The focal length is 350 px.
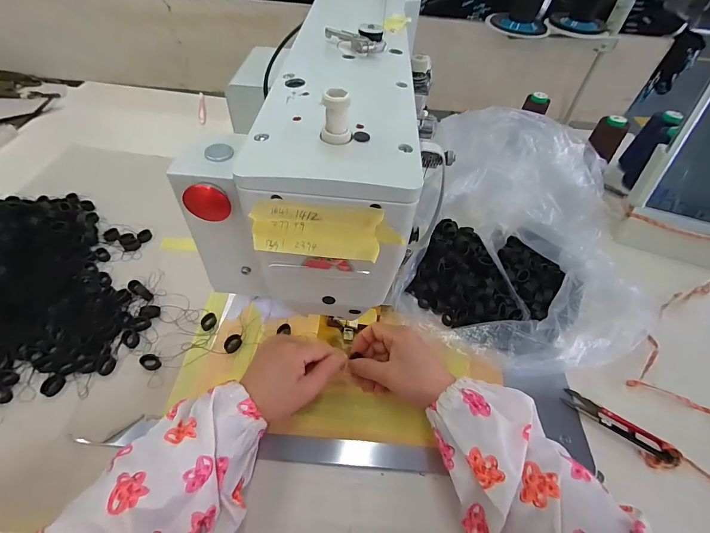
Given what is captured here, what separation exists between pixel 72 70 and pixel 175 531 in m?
1.211

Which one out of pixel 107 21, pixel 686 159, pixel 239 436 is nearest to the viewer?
pixel 239 436

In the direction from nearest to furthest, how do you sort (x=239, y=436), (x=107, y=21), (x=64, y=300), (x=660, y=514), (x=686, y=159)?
(x=239, y=436), (x=660, y=514), (x=64, y=300), (x=686, y=159), (x=107, y=21)

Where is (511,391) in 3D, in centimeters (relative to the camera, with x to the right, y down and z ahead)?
(14.1, 11.2, 31.4)

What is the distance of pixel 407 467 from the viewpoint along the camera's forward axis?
342mm

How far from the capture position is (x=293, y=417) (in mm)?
357

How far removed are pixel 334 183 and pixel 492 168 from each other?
30.6cm

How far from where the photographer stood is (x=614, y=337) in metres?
0.396

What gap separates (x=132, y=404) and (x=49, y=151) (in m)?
0.604

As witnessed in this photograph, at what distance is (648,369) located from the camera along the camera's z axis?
41.1cm

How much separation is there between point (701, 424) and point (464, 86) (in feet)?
2.848

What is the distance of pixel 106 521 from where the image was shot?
0.248 m

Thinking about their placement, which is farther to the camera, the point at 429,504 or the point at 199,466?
the point at 429,504

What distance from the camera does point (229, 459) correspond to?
28.2 cm

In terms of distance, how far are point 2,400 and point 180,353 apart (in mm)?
165

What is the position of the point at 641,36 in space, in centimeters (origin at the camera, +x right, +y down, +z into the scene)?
(72.1, -57.9, 87.9)

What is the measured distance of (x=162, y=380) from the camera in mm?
372

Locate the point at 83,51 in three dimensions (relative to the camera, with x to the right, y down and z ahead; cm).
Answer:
(-73.2, -57.9, 94.5)

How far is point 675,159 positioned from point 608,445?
0.403 m

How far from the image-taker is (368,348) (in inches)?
15.11

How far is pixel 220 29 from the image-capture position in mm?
855

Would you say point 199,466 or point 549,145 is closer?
point 199,466
